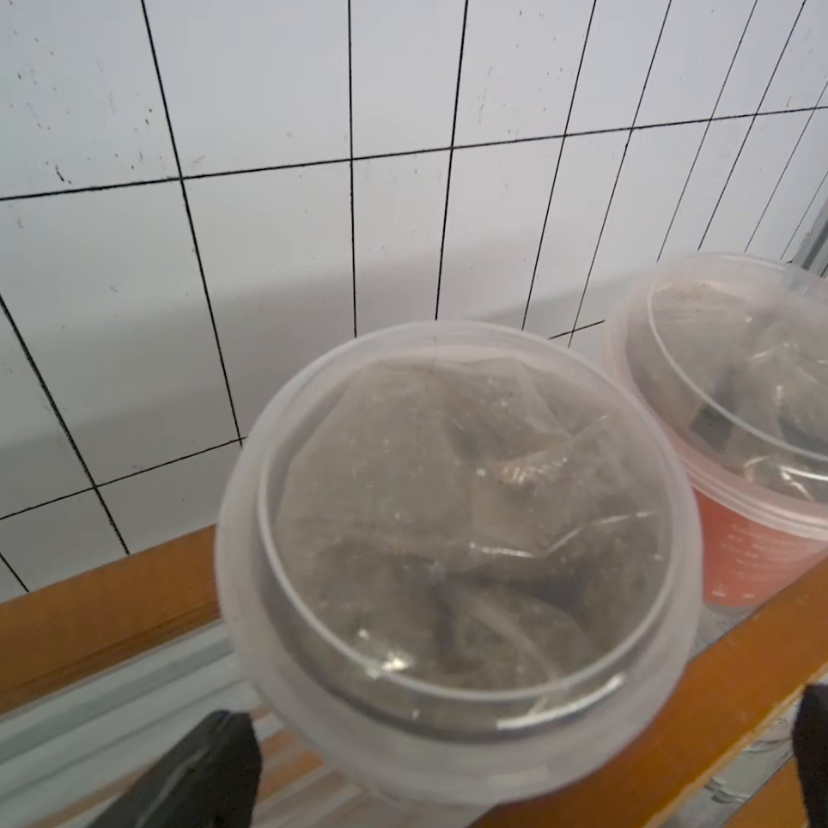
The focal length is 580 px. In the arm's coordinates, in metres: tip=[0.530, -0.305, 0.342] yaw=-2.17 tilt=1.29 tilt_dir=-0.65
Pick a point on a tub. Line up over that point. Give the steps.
Tub: pixel (456, 561)
Spot straight below the gripper: (484, 725)
Error right in the picture ~ -0.009 m
Error up in the picture ~ 0.013 m
Picture right, in the arm's axes = (cos(yaw), sin(yaw)) = (cos(-2.17), sin(-2.17)) = (-0.564, -0.826)
Picture up, in the arm's axes = (-sin(yaw), cos(yaw)) = (0.826, -0.564)
Move = error right * picture right + error up * picture up = -0.009 * (-0.564, -0.826) + 0.013 * (0.826, -0.564) = (0.016, 0.000) m
Goal = tip + move = (0.530, -0.305) + (0.016, 0.000) = (0.546, -0.305) m
Distance to move = sqrt(0.016**2 + 0.000**2) = 0.016 m
Lined up already (within 0.02 m)? 0.016 < 0.02, so yes
